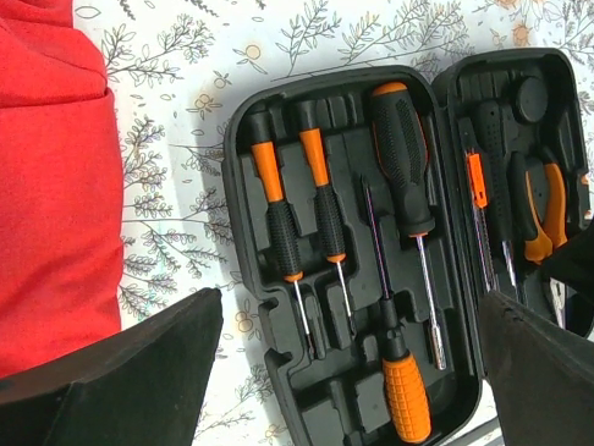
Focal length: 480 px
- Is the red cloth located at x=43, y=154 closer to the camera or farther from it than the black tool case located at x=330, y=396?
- Closer.
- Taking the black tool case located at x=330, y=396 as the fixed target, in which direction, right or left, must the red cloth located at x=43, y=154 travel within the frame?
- Right.
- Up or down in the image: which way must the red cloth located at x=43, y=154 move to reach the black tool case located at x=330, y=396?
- Down.
